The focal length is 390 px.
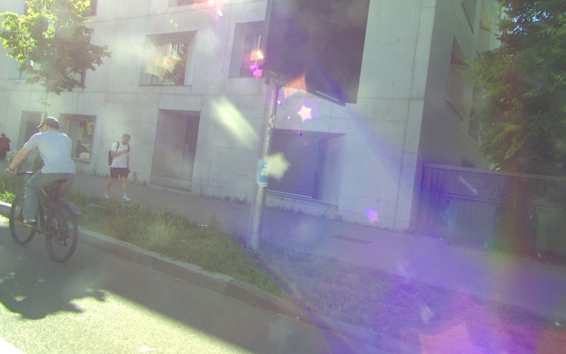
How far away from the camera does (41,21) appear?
381 inches

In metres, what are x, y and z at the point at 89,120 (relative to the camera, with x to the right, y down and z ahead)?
(-9.31, -2.67, 19.90)

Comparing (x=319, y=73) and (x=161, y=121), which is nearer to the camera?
(x=319, y=73)

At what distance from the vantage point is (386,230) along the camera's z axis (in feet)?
34.7

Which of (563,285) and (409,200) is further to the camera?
(409,200)

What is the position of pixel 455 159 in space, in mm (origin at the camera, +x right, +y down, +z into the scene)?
(6697, -674, 14517)

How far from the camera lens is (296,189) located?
12.8 meters

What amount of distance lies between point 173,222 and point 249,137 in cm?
642

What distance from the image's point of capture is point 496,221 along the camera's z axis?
8.76m

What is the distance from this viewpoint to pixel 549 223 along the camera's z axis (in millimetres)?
8145

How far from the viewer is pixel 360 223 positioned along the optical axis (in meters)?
11.1

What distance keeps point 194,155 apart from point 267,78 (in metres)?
12.6

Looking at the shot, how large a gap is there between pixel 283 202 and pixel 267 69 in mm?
7492

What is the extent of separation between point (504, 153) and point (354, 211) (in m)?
4.43

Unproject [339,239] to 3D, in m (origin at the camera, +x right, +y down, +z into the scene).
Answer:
(1.27, 1.33, 8.62)

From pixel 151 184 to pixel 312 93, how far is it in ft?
38.1

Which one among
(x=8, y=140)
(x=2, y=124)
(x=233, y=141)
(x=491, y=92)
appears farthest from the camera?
(x=2, y=124)

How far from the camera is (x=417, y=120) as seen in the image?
10323 mm

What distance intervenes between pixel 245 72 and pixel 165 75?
4.94 metres

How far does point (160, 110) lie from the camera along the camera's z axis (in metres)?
16.6

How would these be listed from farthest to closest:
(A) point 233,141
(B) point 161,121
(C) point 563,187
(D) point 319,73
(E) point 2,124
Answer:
1. (E) point 2,124
2. (B) point 161,121
3. (A) point 233,141
4. (C) point 563,187
5. (D) point 319,73

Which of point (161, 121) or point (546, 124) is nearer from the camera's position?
point (546, 124)

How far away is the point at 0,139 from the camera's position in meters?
21.4
